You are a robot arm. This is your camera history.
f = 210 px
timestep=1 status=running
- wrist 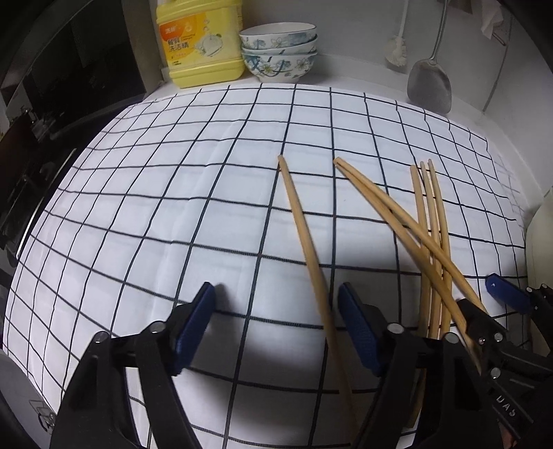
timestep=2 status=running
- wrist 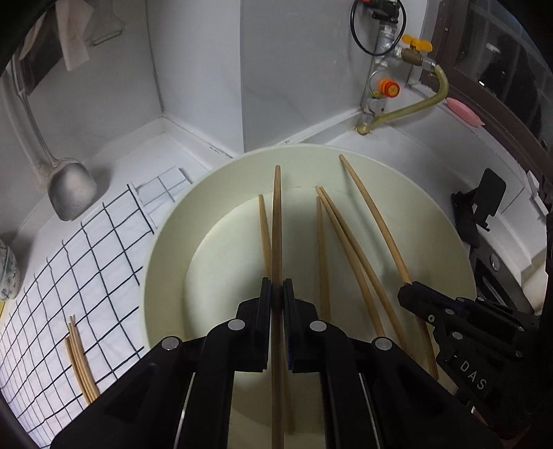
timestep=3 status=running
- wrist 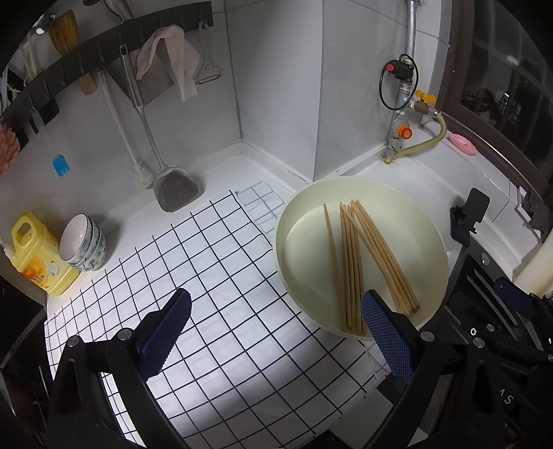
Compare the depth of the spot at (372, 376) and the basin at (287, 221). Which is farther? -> basin at (287, 221)
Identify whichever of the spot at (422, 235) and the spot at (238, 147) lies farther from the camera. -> spot at (238, 147)
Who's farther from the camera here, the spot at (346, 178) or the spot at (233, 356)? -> spot at (346, 178)
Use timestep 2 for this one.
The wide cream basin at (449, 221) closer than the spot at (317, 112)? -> Yes.
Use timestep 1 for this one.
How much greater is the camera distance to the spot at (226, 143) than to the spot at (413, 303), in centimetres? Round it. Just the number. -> 8
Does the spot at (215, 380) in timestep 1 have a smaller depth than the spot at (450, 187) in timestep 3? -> Yes.
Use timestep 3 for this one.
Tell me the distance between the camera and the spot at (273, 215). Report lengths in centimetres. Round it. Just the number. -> 42
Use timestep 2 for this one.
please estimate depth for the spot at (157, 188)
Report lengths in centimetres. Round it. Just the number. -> 26
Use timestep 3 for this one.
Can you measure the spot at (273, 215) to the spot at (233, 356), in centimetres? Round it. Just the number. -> 27
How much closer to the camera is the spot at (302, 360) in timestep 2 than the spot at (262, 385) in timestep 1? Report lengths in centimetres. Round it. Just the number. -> 3
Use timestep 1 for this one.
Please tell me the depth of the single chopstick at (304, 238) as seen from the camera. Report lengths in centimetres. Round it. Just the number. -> 14
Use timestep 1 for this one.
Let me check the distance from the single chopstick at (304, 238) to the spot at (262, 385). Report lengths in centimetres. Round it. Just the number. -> 9
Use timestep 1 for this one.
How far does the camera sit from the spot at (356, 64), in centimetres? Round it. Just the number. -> 28
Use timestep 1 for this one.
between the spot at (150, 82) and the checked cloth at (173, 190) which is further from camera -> spot at (150, 82)
